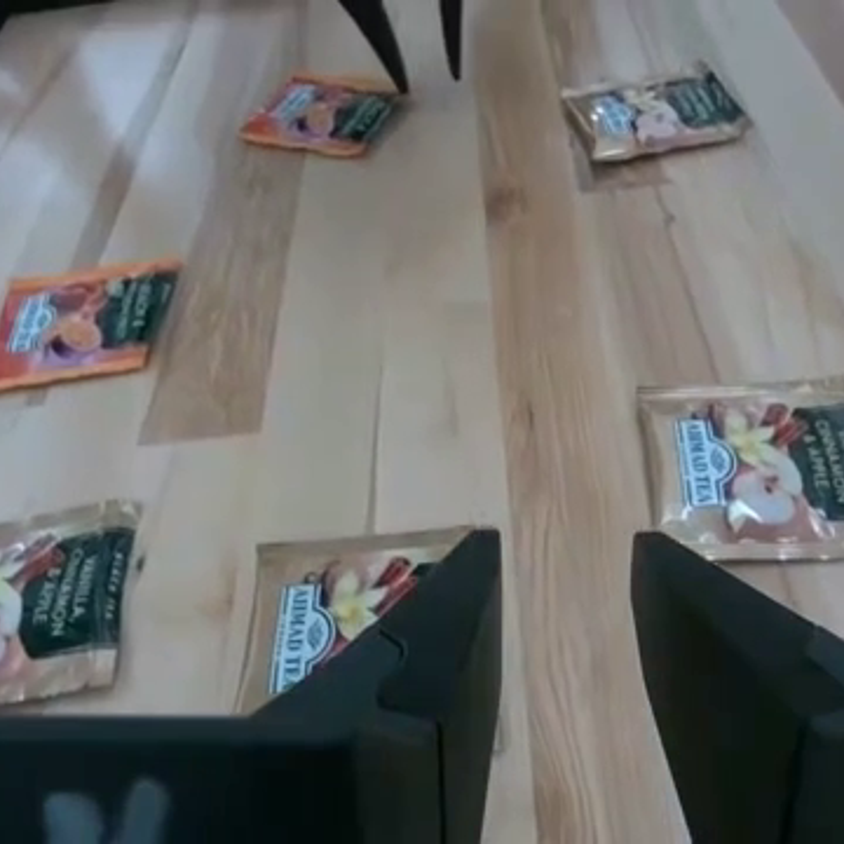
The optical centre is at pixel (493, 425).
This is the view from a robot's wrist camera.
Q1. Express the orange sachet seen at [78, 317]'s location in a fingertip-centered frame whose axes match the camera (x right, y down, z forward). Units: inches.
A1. (-7.3, -2.5, 8.2)

